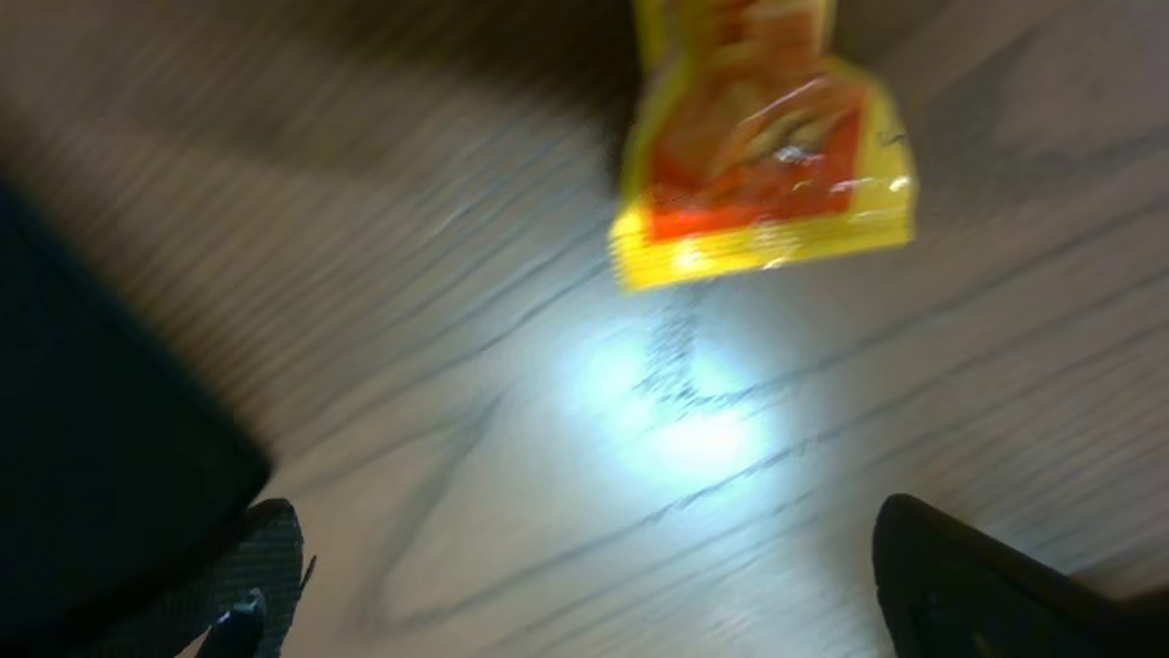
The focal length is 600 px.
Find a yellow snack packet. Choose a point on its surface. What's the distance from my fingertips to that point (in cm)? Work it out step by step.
Where the fingertips would meet: at (577, 544), depth ≈ 9.5 cm
Yellow snack packet: at (769, 183), depth ≈ 12.1 cm
Ahead = object depth - fingertip depth = 12.1 - 9.5 = 2.6 cm
Right of the fingertips ≈ 3.9 cm
Down from the fingertips ≈ -6.4 cm
Distance = √(ahead² + right² + down²) = √(2.6² + 3.9² + (-6.4)²) = 7.9 cm
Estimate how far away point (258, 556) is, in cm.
8.5
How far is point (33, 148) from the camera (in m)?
0.15
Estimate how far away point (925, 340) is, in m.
0.17
